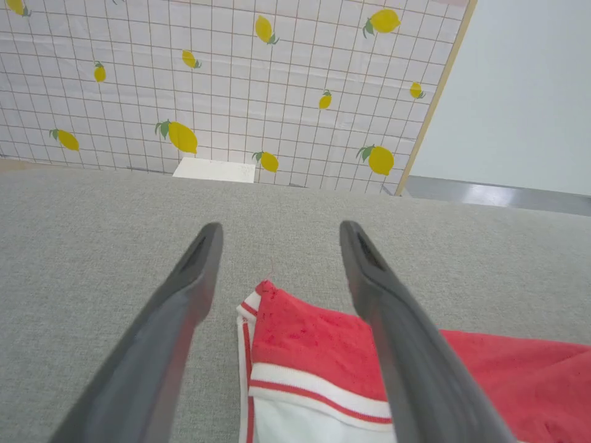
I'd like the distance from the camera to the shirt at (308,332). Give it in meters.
0.200 meters
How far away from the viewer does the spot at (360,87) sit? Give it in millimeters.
791 millimeters
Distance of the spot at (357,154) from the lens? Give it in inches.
35.7 inches
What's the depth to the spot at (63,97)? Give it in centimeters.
74.1 centimeters
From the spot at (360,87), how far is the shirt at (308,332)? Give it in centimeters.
74.8 centimeters
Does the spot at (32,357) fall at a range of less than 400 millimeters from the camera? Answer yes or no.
Yes
